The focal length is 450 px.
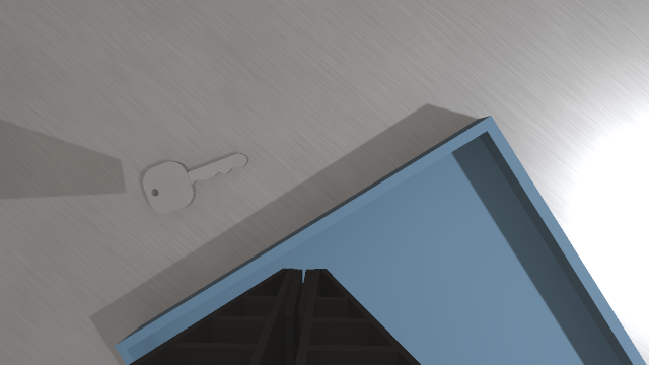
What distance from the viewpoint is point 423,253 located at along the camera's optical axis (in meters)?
0.223

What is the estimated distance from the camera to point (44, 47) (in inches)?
9.57

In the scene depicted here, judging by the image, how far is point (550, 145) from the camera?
8.40 inches

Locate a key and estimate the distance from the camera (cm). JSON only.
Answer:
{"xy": [183, 181], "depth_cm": 23.6}

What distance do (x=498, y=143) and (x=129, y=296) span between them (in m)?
0.208

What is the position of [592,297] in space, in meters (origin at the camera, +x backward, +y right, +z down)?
(-0.192, 0.115, 0.049)

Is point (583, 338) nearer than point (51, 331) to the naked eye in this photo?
Yes

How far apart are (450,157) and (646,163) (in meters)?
0.089

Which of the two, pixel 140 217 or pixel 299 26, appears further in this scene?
pixel 140 217

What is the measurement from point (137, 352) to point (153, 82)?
0.460ft

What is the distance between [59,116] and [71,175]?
0.033 m

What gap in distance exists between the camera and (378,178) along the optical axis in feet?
0.740

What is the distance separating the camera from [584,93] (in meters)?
0.209

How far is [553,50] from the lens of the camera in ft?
0.687

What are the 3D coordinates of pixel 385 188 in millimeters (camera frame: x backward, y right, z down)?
(-200, 27, 2)

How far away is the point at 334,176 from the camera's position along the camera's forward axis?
0.228 meters

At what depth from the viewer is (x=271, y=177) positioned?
9.17 inches
